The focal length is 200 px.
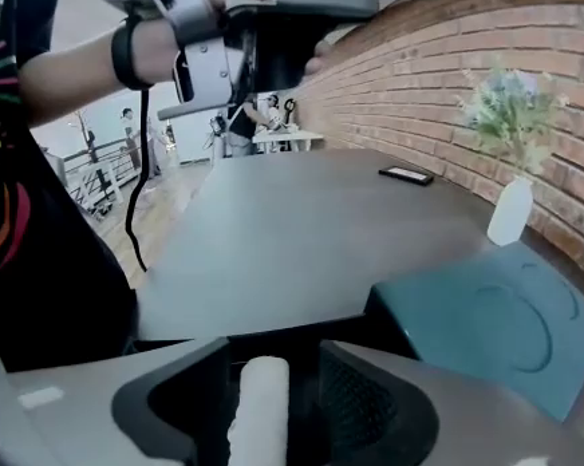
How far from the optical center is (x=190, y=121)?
3.865 m

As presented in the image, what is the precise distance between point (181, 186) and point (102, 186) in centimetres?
159.0

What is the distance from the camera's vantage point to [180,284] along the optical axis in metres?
0.242

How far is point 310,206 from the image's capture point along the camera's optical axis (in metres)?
0.429

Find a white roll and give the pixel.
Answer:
[259, 423]

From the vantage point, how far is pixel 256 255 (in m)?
0.295

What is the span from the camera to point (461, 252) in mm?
278

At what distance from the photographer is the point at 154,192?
3068 millimetres

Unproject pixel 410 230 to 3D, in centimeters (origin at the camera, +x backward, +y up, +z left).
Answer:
(-33.6, 0.5, -21.1)

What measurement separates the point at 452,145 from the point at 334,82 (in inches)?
44.07

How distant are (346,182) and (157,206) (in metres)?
2.821

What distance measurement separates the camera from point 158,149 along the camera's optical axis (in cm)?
378.9

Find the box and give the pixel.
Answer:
(496,318)

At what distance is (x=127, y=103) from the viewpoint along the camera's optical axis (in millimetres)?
3068

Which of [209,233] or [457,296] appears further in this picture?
[209,233]

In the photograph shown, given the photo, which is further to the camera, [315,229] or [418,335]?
[315,229]

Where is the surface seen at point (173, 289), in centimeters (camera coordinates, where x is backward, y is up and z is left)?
(-23.4, -7.5, 15.6)

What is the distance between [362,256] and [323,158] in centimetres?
63.7

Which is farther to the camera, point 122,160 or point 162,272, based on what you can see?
point 122,160
